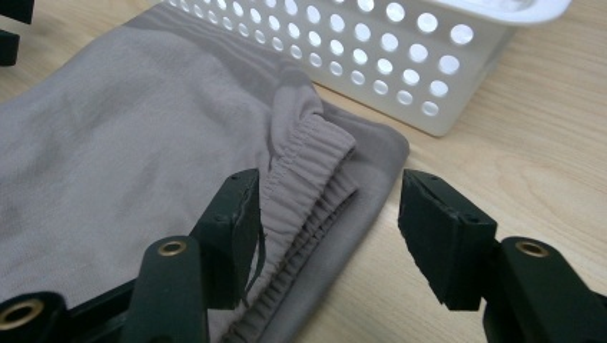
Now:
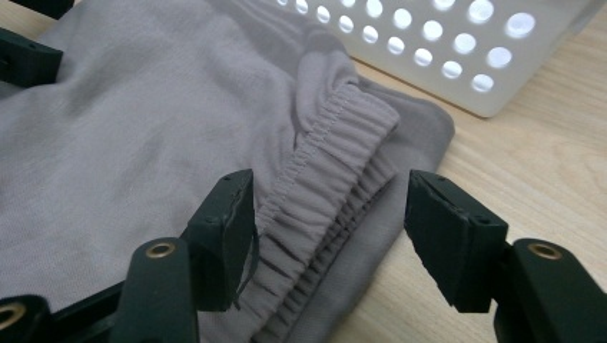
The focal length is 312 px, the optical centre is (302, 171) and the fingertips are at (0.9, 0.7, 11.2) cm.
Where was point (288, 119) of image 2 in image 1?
[264, 145]
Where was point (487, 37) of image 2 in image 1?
[427, 73]
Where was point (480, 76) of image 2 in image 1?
[427, 103]
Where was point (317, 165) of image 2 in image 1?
[287, 183]
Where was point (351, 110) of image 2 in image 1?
[314, 137]
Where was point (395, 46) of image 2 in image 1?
[357, 78]
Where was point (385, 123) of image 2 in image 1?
[342, 147]
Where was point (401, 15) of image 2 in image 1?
[359, 53]
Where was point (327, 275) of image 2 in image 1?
[298, 276]
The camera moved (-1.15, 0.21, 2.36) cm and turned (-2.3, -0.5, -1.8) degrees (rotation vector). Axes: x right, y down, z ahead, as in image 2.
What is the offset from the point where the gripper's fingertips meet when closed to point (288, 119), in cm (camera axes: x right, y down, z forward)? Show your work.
Match in image 1: (264, 145)
Lens distortion: small
With the camera's turn undone = (264, 145) rotated by (2.3, 0.5, 1.8) degrees = (268, 131)
Disparity in x = 268 - 288 = -20 px
Pixels from centre = 268 - 302 = -34 px
Depth = (focal length · move right - pixels from centre · move ahead) / disparity = (312 · (-1.15) - (-34) · 2.36) / (-20) = (-358.8 - (-80.24)) / (-20) = -278.56 / (-20) = 13.9 cm
Right of the camera = (x - centre x) · depth / focal length = (288 - 302) · 13.9 / 312 = -0.6 cm
Down from the camera = (y - centre y) · depth / focal length = (119 - 171) · 13.9 / 312 = -2.3 cm
Offset = (right, down, depth) - fingertips = (-0.6, -2.3, 13.9) - (0.9, 0.7, 11.2) = (-1.5, -3.0, 2.7) cm
Between the fingers? no
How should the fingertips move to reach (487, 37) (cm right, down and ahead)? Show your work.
Match in image 1: (427, 73)
Lens distortion: small
With the camera's turn undone = (427, 73) rotated by (2.3, 0.5, 1.8) degrees = (435, 63)
Disparity in x = 435 - 487 = -52 px
Pixels from centre = 435 - 302 = 133 px
Depth = (focal length · move right - pixels from centre · move ahead) / disparity = (312 · (-1.15) - 133 · 2.36) / (-52) = (-358.8 - 313.88) / (-52) = -672.68 / (-52) = 12.9 cm
Right of the camera = (x - centre x) · depth / focal length = (487 - 302) · 12.9 / 312 = 7.6 cm
Down from the camera = (y - centre y) · depth / focal length = (37 - 171) · 12.9 / 312 = -5.5 cm
Offset = (right, down, depth) - fingertips = (7.6, -5.5, 12.9) - (0.9, 0.7, 11.2) = (6.7, -6.2, 1.7) cm
Between the fingers? no
